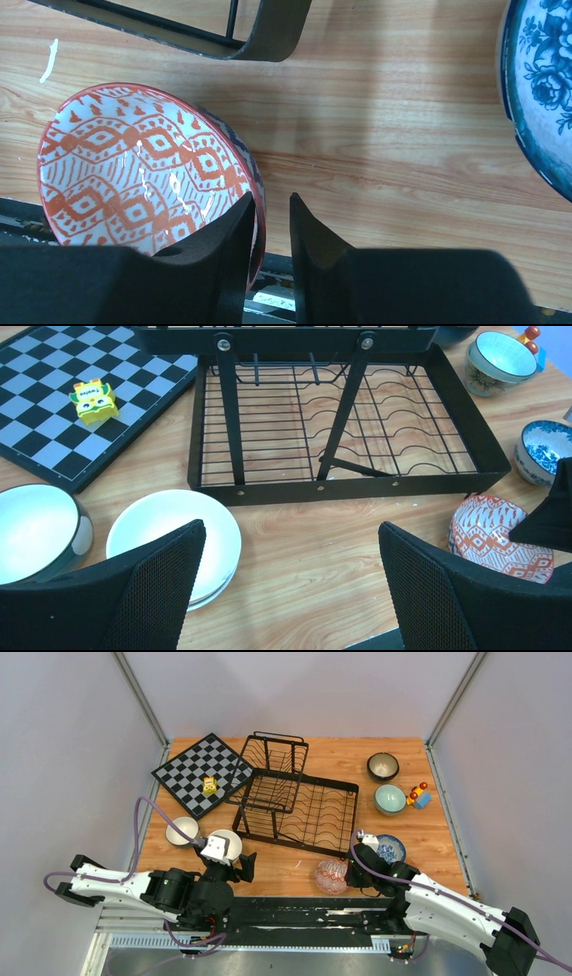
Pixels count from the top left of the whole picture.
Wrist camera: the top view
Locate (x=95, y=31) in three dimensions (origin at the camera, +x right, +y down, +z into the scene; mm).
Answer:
(-112, -76, 170)

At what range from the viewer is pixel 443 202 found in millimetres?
153

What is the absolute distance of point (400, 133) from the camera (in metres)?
0.147

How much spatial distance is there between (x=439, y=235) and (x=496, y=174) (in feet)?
0.139

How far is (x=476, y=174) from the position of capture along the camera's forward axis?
14.5 cm

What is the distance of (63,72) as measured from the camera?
0.605 feet

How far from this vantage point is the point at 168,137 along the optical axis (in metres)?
0.164

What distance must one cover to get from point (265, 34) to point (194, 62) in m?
0.090

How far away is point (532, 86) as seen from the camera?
0.112 m

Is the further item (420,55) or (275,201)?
(275,201)

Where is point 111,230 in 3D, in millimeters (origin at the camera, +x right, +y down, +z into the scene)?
(-99, 40, 166)

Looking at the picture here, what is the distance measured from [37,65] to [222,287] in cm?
20.8

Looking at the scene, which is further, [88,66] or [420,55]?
[88,66]

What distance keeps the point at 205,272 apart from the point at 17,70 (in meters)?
0.226

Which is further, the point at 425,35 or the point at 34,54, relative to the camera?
the point at 34,54

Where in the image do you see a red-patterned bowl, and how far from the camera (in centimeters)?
[135,175], 17.0 centimeters

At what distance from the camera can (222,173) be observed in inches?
6.58

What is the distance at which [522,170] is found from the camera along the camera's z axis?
0.457 feet
